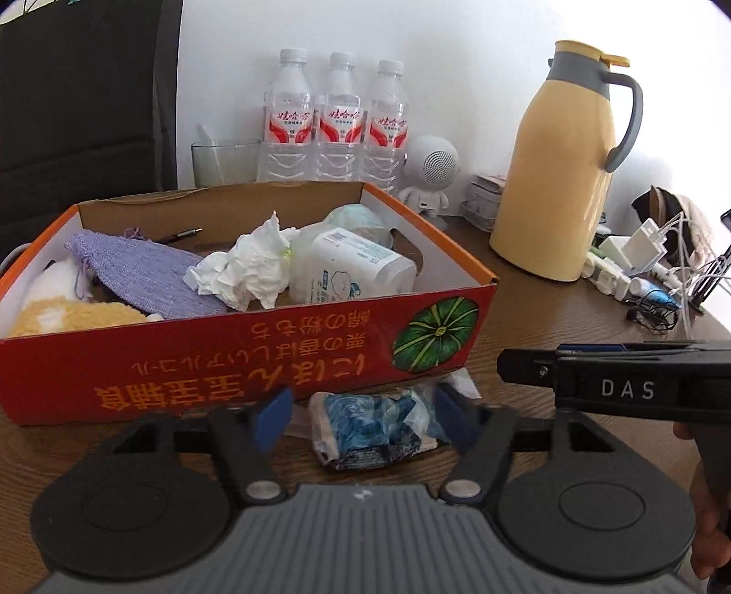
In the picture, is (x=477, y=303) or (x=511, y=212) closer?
(x=477, y=303)

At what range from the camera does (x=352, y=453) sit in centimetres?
15.5

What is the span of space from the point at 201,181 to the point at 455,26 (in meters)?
0.422

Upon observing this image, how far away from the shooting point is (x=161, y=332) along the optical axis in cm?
13.1

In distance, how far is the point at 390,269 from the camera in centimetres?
20.9

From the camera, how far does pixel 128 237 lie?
0.255 metres

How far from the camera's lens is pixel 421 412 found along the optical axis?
17.1cm

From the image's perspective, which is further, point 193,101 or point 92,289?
point 193,101

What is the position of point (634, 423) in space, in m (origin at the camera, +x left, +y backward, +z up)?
(-0.216, -0.196, -0.094)

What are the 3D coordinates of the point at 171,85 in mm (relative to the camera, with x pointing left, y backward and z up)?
(225, -290, 258)

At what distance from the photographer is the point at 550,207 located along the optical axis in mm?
349

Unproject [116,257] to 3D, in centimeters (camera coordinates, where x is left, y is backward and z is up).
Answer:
(18.9, -20.9, 3.7)

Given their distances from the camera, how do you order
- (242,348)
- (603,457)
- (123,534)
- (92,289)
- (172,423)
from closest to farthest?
1. (123,534)
2. (603,457)
3. (172,423)
4. (242,348)
5. (92,289)

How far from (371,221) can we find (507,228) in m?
0.205

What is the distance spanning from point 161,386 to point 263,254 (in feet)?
0.399

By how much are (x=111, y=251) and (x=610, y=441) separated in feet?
1.003

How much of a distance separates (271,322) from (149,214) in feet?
0.799

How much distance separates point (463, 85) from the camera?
1.407ft

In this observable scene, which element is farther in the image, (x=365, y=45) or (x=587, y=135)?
(x=365, y=45)

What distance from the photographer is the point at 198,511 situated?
0.157 ft

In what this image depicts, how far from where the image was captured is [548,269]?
0.378 meters

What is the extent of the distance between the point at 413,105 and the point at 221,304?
1.275 feet

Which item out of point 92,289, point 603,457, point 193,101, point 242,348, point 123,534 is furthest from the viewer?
point 193,101
